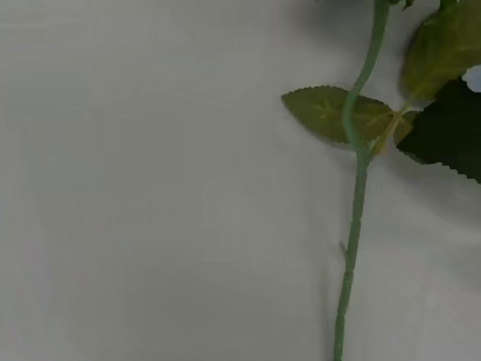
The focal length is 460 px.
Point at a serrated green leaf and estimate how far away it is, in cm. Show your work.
Pixel: (441, 49)
Endpoints: (432, 17), (469, 67)
Size in pixels = sqrt((469 - 432)^2 + (67 - 17)^2) = 62 px
True size ≈ 3.5 cm
Depth = focal length * true size / size in pixels = 460 * 3.5 / 62 = 26.0 cm
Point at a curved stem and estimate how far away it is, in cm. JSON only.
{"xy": [363, 145], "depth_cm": 25.4}
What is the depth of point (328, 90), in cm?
24.9
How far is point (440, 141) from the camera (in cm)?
22.9
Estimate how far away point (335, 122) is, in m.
0.250
